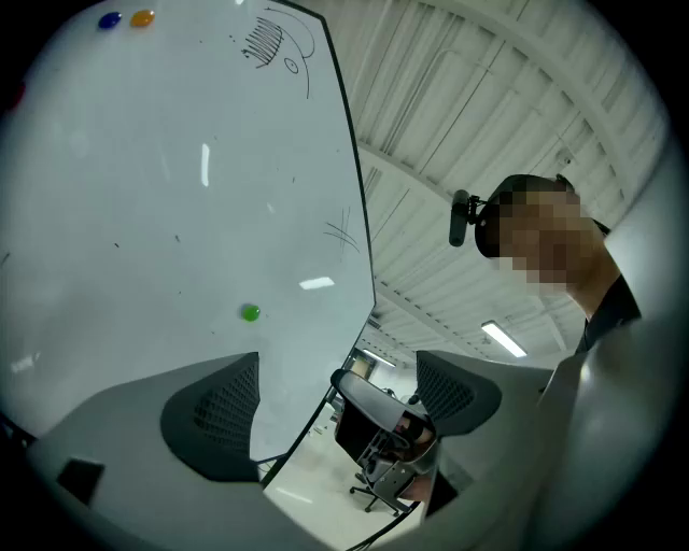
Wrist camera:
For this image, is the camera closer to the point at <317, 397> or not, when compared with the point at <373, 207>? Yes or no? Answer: Yes.
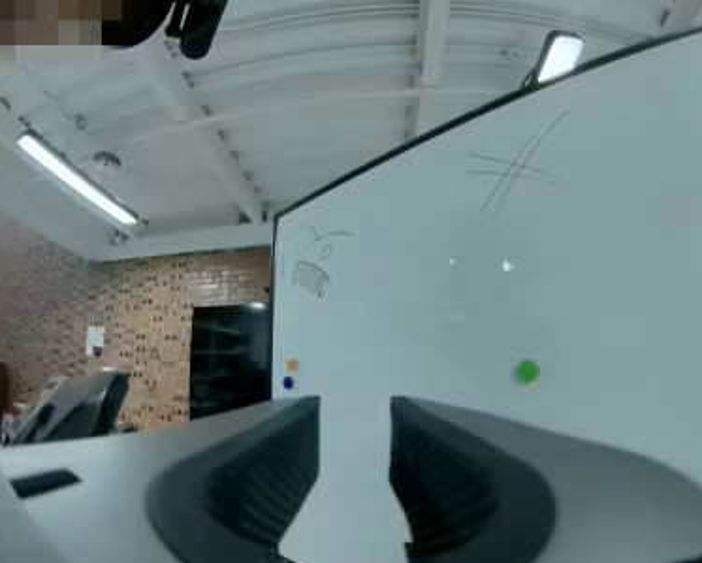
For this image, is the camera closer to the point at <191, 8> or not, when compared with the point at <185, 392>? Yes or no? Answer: Yes.
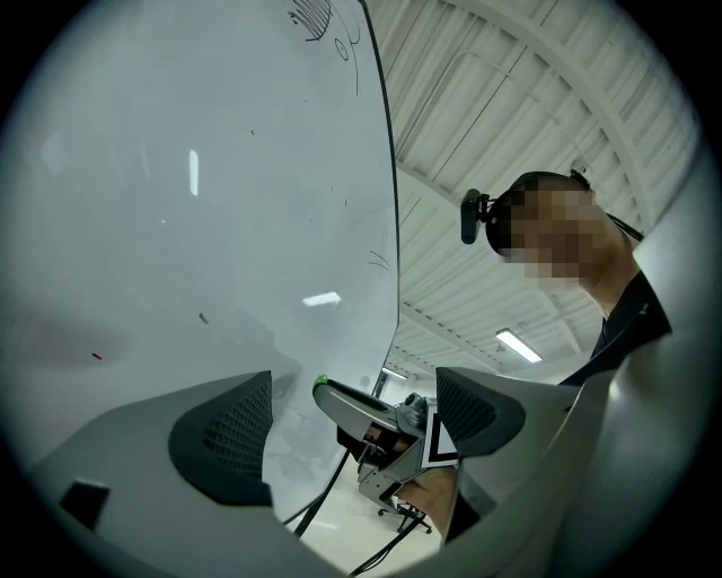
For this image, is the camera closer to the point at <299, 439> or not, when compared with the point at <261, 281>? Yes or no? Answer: No.
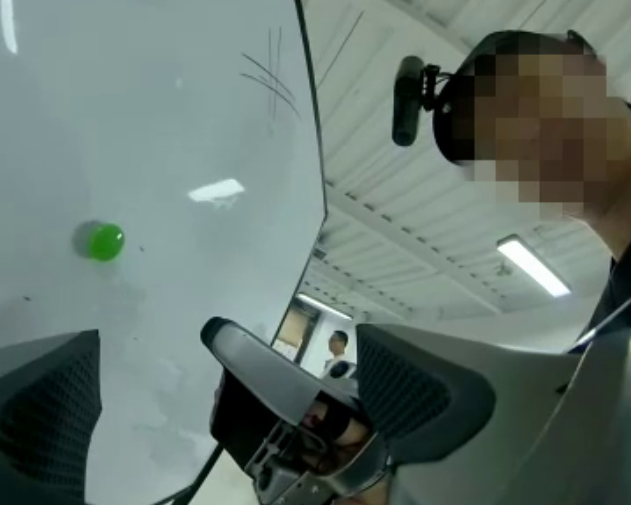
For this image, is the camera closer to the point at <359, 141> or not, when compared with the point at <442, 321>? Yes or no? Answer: Yes.
